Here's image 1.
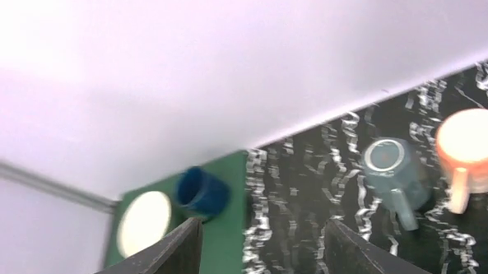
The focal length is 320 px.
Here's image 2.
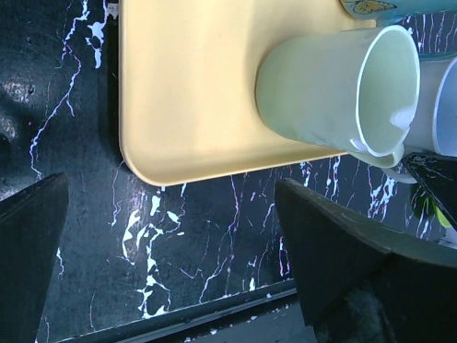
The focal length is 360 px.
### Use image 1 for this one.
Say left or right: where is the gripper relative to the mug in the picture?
left

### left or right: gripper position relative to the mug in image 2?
left

